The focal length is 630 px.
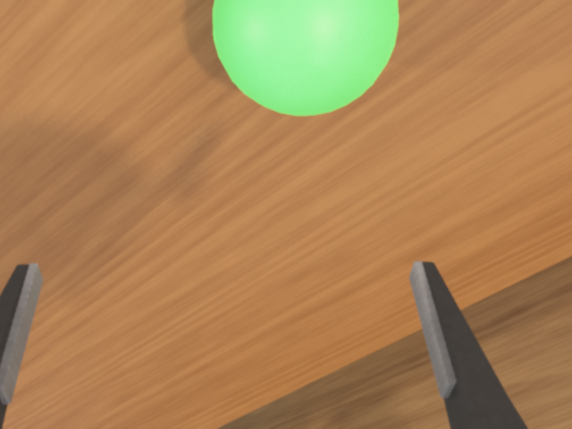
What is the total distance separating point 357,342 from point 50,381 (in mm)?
214

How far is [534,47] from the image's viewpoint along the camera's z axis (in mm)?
282

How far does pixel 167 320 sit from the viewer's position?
1.284 ft

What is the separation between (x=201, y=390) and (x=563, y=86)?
30.5cm

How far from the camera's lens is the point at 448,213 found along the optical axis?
0.347 metres

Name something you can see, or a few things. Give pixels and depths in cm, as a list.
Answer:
- ball (304, 49): 19.9 cm

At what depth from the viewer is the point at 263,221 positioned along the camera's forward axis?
34.0 cm

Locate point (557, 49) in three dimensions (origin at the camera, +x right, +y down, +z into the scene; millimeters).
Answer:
(120, -73, 283)

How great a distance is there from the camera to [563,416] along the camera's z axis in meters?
0.611

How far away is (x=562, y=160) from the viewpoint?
32.8 cm

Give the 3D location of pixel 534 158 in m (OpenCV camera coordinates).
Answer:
(0.126, -0.028, 0.325)

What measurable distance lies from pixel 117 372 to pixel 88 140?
196 mm

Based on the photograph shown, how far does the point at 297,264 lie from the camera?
36.6 cm

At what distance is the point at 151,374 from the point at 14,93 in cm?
23.0

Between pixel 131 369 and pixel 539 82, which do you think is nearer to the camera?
pixel 539 82

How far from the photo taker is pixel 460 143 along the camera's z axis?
0.315m
